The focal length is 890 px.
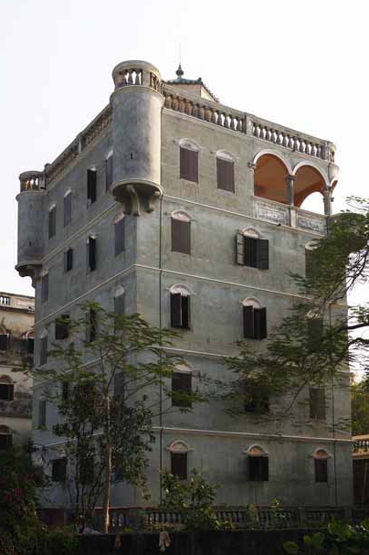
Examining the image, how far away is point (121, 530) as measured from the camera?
23.2 metres

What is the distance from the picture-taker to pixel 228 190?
32895mm

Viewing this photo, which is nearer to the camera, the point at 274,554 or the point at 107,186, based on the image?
the point at 274,554

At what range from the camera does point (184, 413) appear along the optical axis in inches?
1161

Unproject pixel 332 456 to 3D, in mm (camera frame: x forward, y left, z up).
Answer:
(33481, -5595, -6748)

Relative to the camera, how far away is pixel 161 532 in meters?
18.1

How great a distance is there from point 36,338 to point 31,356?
878cm

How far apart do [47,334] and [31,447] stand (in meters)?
5.22

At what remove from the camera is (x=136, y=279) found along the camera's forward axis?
29.4 metres

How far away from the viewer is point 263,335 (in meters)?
32.4

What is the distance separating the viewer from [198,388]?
3024 centimetres

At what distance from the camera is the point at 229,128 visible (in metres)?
33.7

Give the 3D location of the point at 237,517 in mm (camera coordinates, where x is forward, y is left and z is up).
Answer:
(26046, -1541, -7020)

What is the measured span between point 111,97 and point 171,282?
6.80 meters

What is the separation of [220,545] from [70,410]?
358 inches

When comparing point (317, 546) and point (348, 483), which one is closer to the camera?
point (317, 546)

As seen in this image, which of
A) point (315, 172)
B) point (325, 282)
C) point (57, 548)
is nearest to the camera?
point (57, 548)

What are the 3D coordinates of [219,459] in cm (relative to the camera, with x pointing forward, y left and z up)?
(3021, -120, -618)

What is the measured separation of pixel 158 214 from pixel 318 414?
9876 mm

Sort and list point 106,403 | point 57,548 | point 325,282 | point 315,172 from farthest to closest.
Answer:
point 315,172
point 325,282
point 106,403
point 57,548

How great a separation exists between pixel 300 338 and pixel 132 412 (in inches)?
376

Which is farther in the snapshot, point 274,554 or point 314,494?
point 314,494

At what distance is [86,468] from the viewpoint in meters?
23.8
